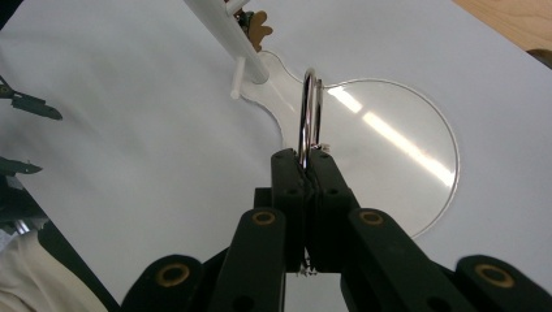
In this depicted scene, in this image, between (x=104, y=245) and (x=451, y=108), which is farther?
(x=104, y=245)

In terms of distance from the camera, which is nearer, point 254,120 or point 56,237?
point 254,120

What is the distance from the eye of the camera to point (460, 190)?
0.272m

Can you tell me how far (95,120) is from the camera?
1.185ft

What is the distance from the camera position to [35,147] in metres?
0.379

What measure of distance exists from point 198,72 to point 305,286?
270 millimetres

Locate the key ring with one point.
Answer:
(310,109)

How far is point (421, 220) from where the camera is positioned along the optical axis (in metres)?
0.268

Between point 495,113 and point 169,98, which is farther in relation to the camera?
point 169,98

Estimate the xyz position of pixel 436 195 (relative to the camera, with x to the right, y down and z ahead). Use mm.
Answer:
(153, 38, 266)

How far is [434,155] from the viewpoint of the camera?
0.269 m

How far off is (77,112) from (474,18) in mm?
471

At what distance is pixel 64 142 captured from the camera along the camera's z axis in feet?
1.213

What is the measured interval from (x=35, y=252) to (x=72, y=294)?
0.308 ft

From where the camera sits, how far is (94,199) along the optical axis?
357 mm

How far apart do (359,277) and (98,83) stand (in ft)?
1.328

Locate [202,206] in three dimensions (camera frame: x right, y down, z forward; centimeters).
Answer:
(-8.4, 5.8, 32.7)

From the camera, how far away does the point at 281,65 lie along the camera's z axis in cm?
30.3
